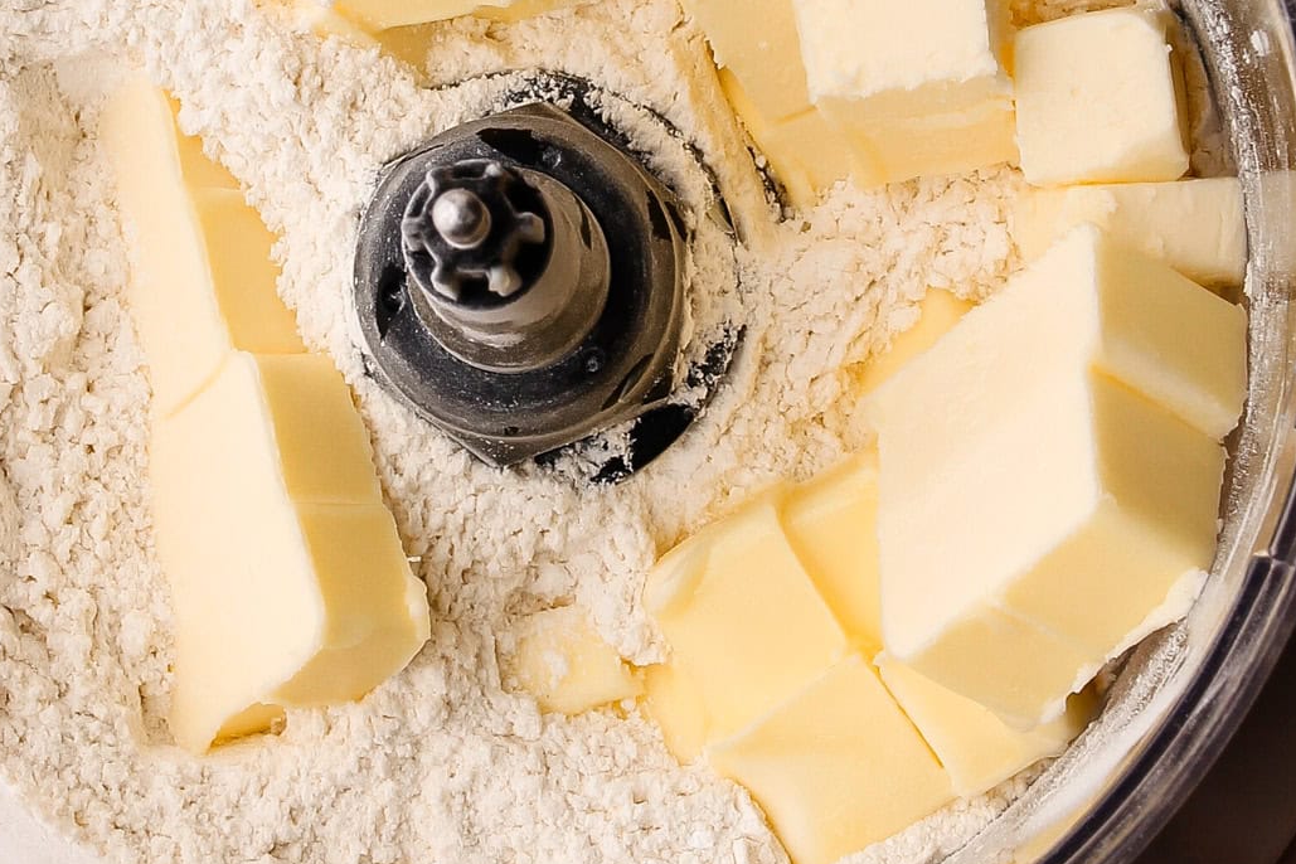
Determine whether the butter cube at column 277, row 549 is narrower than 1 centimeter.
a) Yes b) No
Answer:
b) No
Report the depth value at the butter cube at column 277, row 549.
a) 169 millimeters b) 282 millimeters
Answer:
b) 282 millimeters
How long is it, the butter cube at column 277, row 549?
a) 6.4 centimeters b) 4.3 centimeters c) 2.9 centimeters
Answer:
b) 4.3 centimeters
